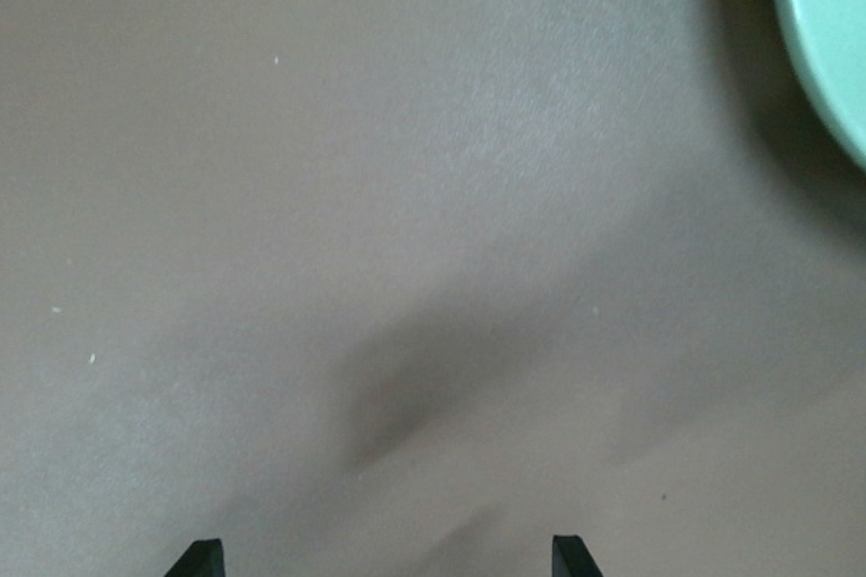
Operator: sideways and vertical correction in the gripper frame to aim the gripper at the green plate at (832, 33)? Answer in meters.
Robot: Move the gripper 0.13 m to the right and 0.15 m up.
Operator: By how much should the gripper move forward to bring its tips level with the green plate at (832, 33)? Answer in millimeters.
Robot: Around 16 mm to go.
